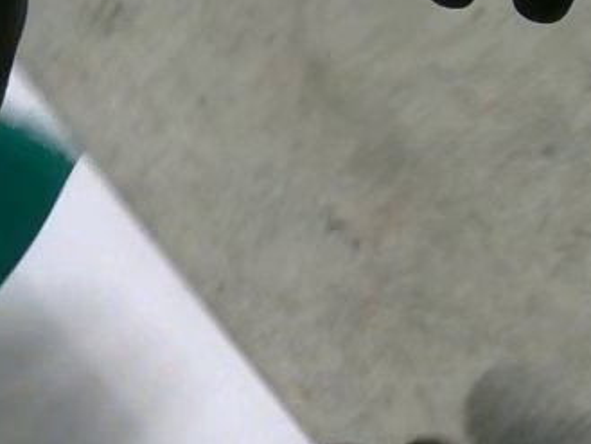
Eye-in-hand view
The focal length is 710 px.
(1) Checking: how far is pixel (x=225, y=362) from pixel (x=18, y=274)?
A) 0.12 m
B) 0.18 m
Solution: B)
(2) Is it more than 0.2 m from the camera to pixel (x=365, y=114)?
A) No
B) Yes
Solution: B)
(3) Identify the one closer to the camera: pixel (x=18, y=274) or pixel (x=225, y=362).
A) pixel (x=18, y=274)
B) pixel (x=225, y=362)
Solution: A)
